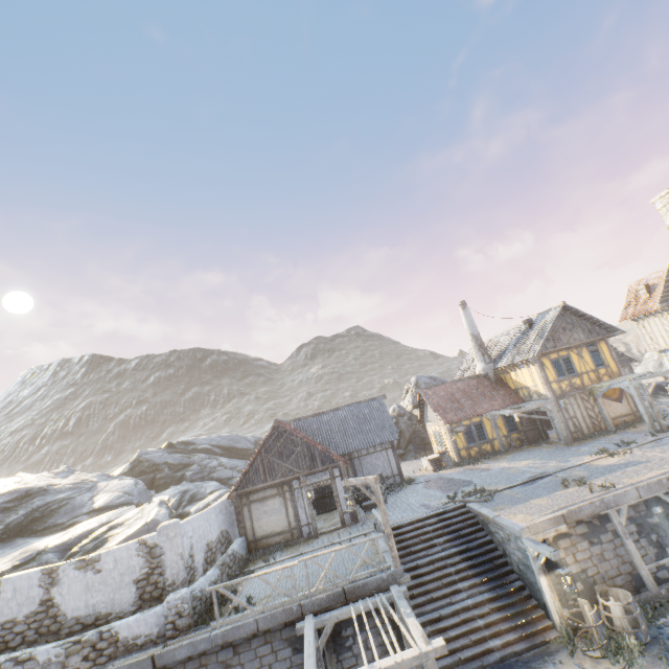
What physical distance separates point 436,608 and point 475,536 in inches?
134

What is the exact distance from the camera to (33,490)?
22.1 m

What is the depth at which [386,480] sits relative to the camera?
2142 centimetres

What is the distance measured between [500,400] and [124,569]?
24.2 meters

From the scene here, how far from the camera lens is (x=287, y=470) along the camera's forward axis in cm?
1720

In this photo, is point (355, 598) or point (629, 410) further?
point (629, 410)

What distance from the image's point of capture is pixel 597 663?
9.73m

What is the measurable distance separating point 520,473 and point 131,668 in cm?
1832

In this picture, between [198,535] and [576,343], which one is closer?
[198,535]

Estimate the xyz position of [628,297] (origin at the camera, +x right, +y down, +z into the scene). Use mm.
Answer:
(25635, -3233, 29141)

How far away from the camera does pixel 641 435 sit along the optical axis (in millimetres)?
19203

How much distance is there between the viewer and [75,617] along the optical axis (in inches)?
443

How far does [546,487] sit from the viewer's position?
1516 cm

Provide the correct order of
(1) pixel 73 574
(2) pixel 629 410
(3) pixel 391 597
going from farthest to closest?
(2) pixel 629 410 > (1) pixel 73 574 > (3) pixel 391 597

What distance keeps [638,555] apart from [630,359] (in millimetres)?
31012

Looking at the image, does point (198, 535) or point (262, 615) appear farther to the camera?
point (198, 535)

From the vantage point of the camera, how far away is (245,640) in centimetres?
1053

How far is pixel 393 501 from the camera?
19.3 metres

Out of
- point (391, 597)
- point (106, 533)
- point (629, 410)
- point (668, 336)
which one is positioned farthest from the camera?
point (668, 336)

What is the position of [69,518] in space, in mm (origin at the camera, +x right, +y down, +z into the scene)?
(-16227, 11298, 20484)

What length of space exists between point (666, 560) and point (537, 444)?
12.1 metres

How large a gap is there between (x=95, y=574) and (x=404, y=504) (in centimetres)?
1377

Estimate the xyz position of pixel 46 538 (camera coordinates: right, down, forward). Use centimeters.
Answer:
(-1519, 1078, 1764)
